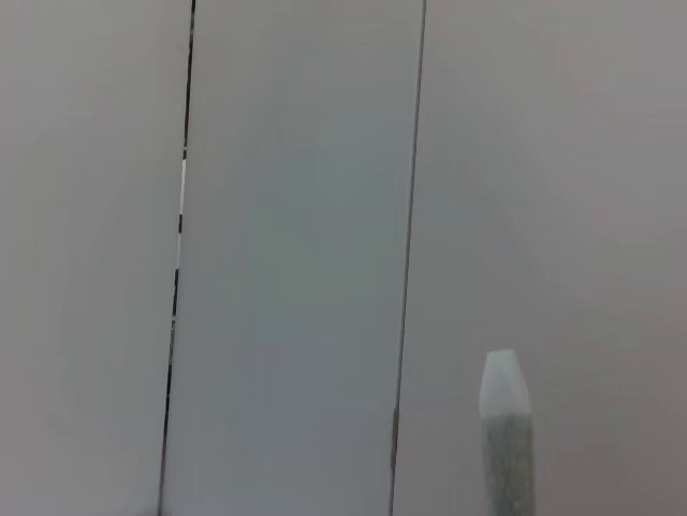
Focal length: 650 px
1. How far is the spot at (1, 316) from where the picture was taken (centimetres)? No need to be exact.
Roughly 69cm
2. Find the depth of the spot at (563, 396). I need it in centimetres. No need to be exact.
Roughly 40cm
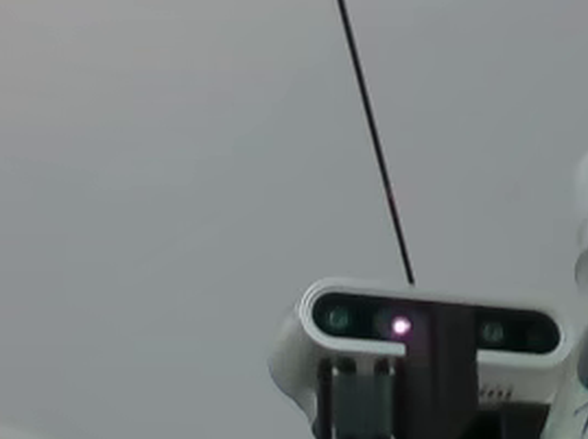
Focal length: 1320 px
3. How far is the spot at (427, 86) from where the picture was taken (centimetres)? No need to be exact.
Roughly 81cm
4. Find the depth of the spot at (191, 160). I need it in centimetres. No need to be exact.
Roughly 81cm
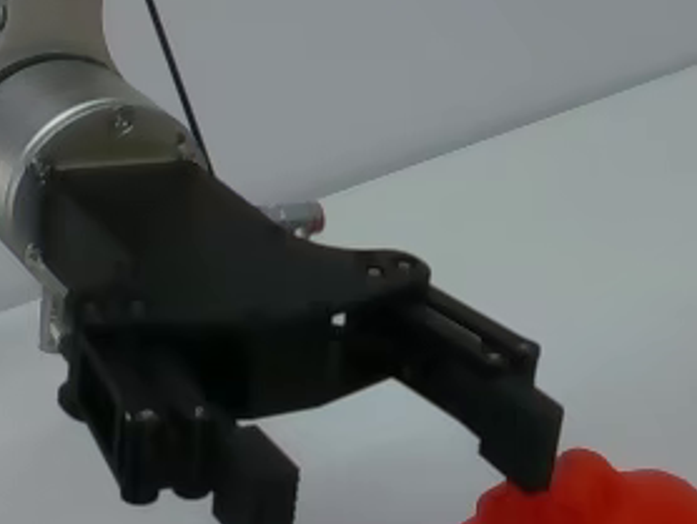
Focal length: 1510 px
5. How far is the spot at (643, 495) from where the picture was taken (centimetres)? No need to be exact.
Roughly 38cm
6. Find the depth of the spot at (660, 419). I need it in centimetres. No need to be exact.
Roughly 52cm
